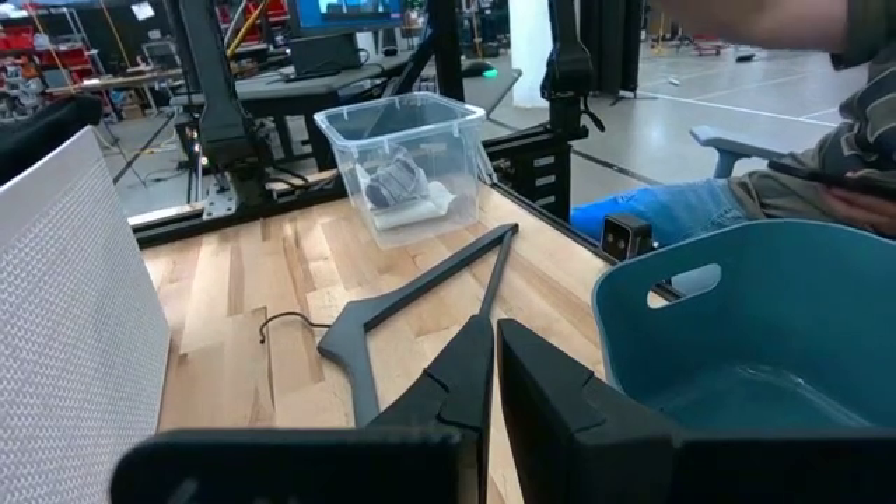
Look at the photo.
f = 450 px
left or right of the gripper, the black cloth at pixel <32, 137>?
Left

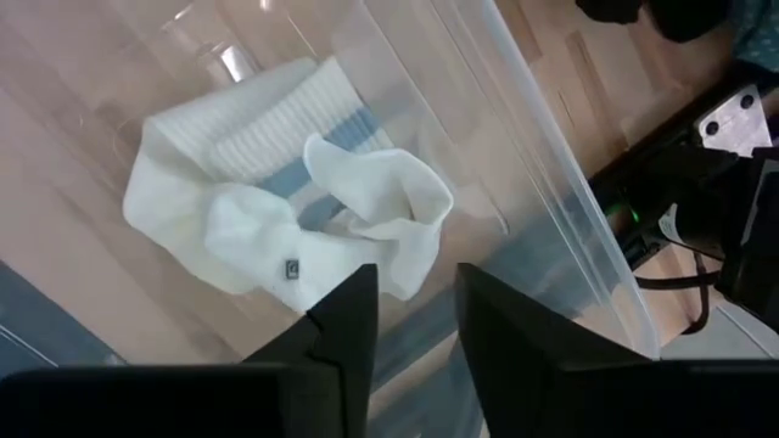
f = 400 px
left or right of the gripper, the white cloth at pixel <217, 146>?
Left

